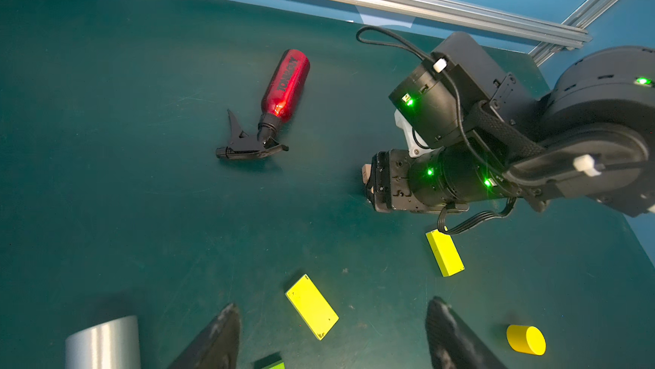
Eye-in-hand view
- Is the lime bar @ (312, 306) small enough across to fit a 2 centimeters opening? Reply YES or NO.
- NO
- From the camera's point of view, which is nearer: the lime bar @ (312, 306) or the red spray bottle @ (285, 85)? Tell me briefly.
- Should be the lime bar.
